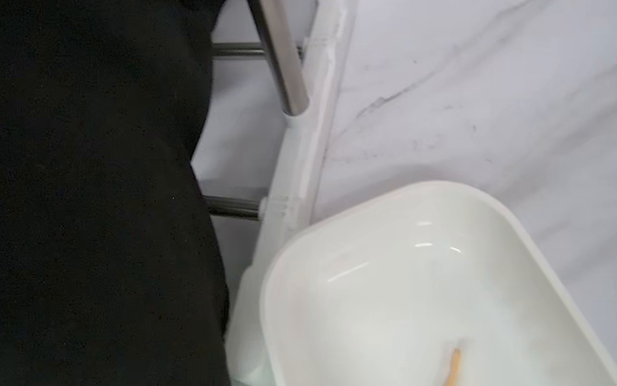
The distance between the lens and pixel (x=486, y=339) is 12 in.
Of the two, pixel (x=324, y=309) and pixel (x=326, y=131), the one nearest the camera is pixel (x=324, y=309).
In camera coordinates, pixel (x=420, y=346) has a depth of 12 in.
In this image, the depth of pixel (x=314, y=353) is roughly 12 in.
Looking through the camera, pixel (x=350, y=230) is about 12 in away.
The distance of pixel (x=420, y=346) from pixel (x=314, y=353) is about 3 in.
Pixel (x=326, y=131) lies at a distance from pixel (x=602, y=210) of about 8 in.
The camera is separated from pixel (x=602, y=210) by 13 in.
